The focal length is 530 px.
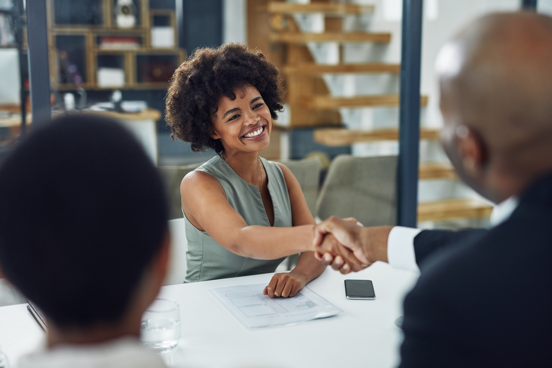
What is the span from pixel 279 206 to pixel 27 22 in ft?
4.96

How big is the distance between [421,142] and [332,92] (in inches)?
26.9

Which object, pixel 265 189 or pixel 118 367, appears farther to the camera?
pixel 265 189

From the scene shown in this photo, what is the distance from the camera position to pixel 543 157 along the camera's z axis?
0.75 m

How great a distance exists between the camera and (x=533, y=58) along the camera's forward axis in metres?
0.72

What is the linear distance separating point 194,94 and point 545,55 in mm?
1431

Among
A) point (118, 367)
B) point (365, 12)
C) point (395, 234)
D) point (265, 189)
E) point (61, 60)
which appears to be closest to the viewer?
point (118, 367)

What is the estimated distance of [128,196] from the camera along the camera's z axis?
60 cm

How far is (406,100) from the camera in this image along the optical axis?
3293 millimetres

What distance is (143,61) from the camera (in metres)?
2.93

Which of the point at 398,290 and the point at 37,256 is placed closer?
the point at 37,256

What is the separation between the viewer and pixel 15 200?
594 millimetres

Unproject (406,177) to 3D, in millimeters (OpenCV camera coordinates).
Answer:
(819, -40, 3348)

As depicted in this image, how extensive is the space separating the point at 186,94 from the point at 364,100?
1.73 meters

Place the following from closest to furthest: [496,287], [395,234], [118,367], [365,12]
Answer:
[118,367] → [496,287] → [395,234] → [365,12]

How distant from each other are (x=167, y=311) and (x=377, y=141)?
2.43 m

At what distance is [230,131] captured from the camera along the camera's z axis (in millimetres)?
1939

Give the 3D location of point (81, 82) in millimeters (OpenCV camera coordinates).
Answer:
(-1011, -529, 2779)

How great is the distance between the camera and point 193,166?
2.83 meters

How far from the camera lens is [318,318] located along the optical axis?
139 cm

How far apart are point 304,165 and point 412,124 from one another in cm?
75

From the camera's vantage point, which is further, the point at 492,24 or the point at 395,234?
the point at 395,234

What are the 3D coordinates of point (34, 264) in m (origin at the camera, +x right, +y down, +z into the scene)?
(-0.27, 0.09, 0.59)
